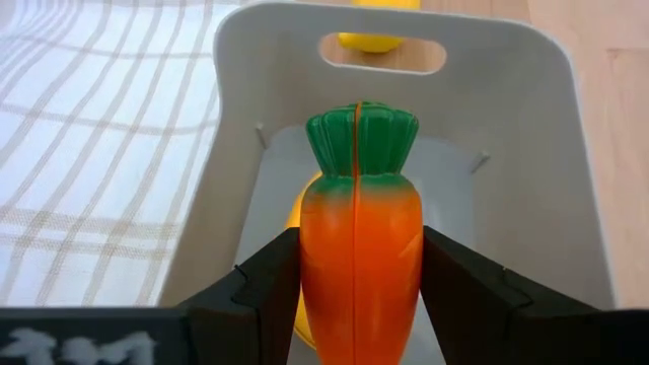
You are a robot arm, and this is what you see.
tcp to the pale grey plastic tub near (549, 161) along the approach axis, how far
2.6 centimetres
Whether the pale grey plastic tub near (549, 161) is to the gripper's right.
yes
